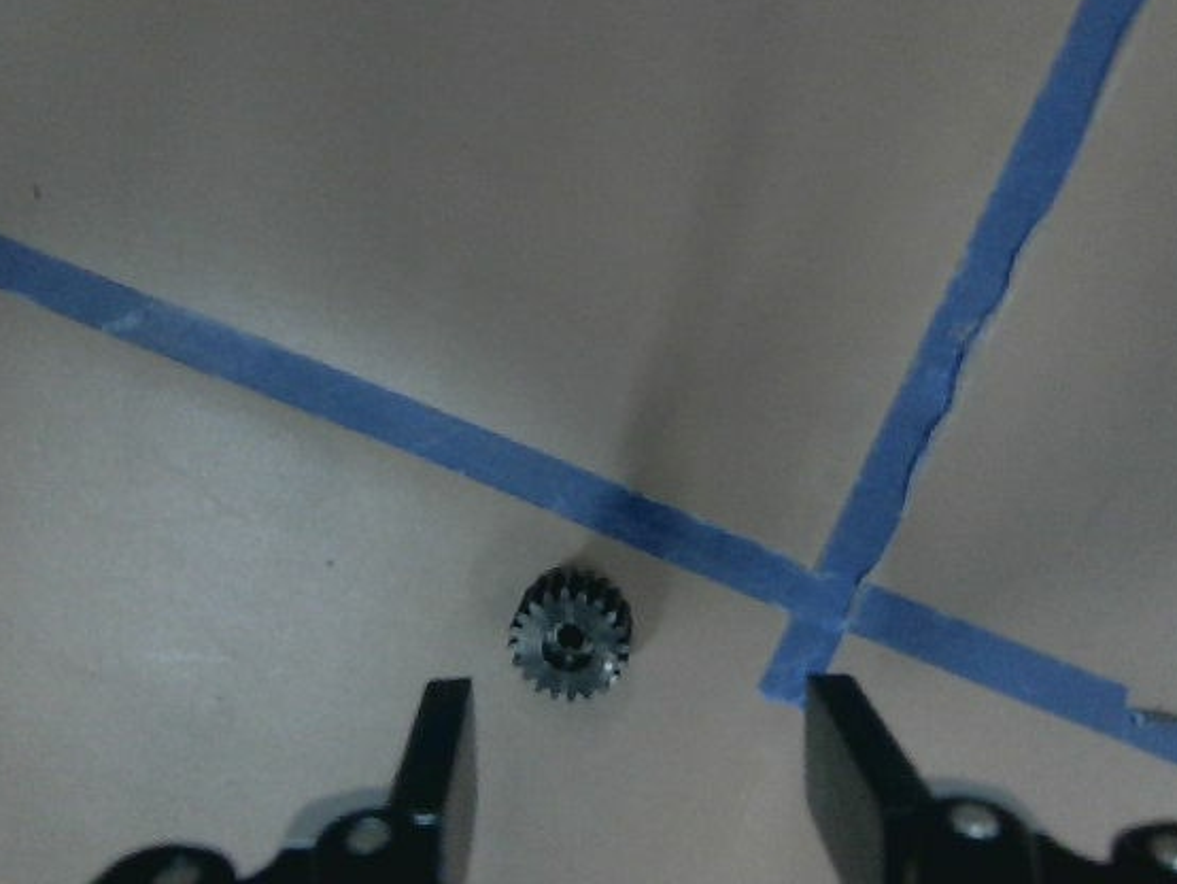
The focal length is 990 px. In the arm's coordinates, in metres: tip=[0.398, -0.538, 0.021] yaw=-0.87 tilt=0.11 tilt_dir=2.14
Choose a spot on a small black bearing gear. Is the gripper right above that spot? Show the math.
Small black bearing gear: pixel (566, 636)
Going straight down, the gripper lands at: (643, 667)
Error right in the picture ~ -0.014 m
Error up in the picture ~ 0.009 m
Picture right, in the arm's axes = (cos(yaw), sin(yaw)) = (cos(-0.87), sin(-0.87)) = (0.645, -0.764)
Picture up, in the arm's axes = (-sin(yaw), cos(yaw)) = (0.764, 0.645)
Move = error right * picture right + error up * picture up = -0.014 * (0.645, -0.764) + 0.009 * (0.764, 0.645) = (-0.002, 0.017) m
Goal = tip + move = (0.398, -0.538) + (-0.002, 0.017) = (0.396, -0.521) m
Distance to move = sqrt((-0.002)**2 + 0.017**2) = 0.017 m
Lined up (within 0.02 m)? 0.017 < 0.02, so yes
